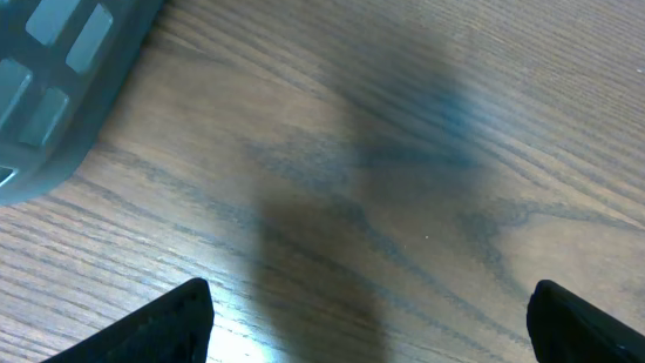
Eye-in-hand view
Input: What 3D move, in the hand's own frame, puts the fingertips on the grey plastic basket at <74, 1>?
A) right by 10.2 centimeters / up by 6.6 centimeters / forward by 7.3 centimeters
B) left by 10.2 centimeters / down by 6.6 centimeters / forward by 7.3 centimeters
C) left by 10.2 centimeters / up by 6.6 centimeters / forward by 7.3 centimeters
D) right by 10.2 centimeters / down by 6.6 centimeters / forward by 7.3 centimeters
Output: C
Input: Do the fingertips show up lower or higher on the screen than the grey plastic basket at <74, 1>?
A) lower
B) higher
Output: A
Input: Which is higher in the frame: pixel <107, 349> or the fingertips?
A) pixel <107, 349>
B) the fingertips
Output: B
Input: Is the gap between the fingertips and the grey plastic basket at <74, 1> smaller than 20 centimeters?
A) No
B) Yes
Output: B
